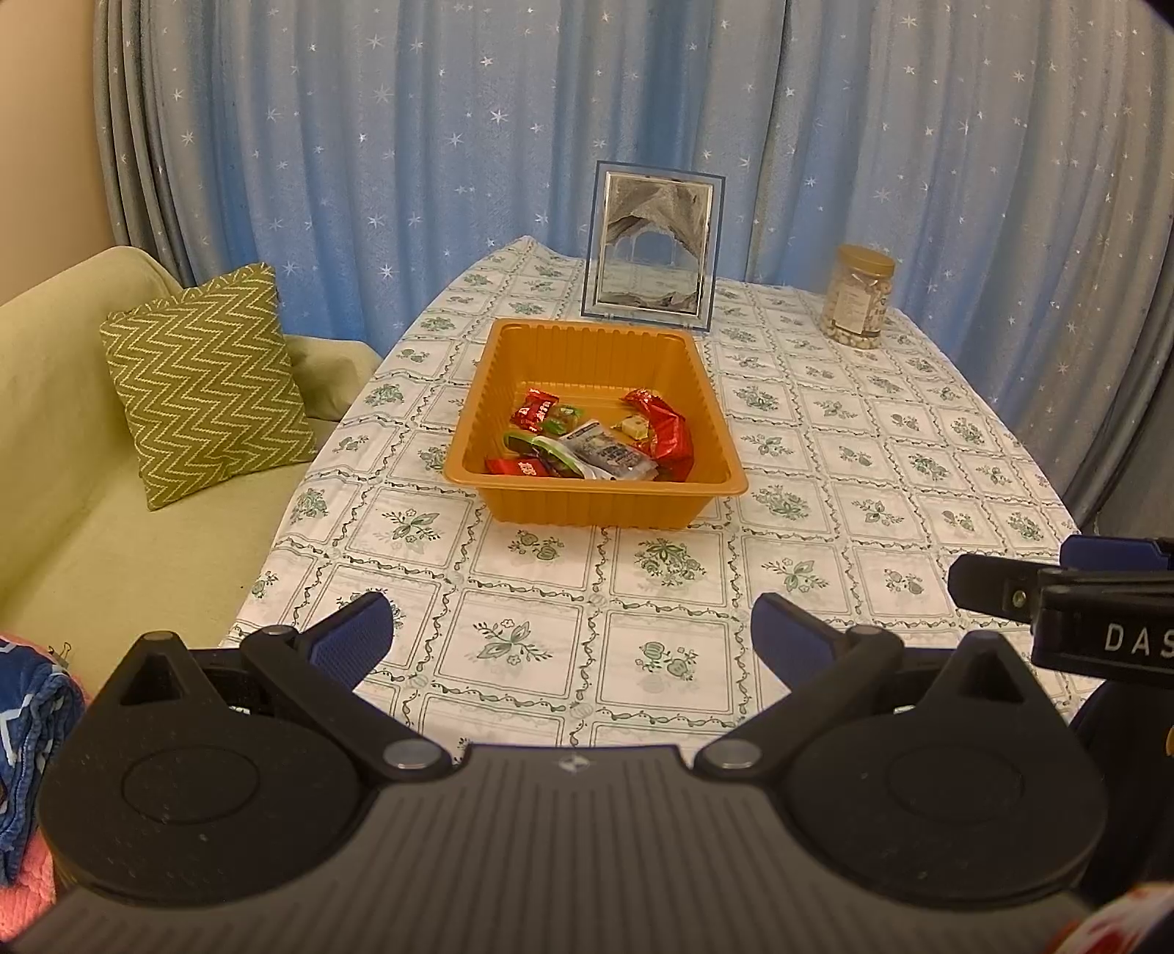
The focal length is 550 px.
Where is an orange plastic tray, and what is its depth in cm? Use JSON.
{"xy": [587, 346], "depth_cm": 57.7}
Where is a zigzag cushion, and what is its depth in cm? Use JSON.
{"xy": [205, 381], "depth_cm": 83.3}
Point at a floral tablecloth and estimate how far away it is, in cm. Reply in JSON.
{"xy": [660, 624], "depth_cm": 35.8}
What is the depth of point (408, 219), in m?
0.992
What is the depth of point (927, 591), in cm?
37.8
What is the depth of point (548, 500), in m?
0.396
